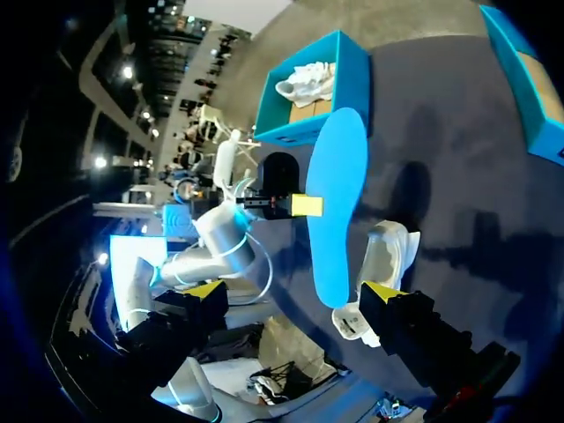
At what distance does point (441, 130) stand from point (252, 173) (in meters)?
2.663

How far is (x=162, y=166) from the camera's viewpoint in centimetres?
487.4

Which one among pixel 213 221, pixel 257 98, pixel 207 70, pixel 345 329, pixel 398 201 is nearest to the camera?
pixel 345 329

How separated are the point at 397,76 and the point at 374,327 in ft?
1.753

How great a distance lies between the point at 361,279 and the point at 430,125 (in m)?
0.357

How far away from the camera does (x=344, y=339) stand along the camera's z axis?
1.431 feet

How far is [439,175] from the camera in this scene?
11.01 inches

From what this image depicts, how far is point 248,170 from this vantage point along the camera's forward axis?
2.782 metres

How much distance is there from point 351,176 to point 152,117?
7084 mm

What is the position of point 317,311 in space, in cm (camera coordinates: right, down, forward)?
(7.3, 29.8, 52.7)

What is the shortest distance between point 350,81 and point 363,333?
0.512m

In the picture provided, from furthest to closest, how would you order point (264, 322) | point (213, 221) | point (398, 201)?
point (264, 322) → point (213, 221) → point (398, 201)

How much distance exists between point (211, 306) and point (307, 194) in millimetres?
184

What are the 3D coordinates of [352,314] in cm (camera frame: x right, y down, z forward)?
(10.6, 17.9, 29.6)

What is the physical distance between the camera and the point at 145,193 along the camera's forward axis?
448.6cm

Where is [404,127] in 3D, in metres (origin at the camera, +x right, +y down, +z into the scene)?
(0.250, -0.204, 0.333)

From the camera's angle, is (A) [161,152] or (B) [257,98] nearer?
(B) [257,98]

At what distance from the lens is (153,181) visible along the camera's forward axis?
15.611 feet

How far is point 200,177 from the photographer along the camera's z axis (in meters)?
3.034

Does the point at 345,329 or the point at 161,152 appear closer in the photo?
the point at 345,329

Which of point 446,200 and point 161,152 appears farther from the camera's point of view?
point 161,152

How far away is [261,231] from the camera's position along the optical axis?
2.675 feet

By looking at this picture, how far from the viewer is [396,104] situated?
340mm
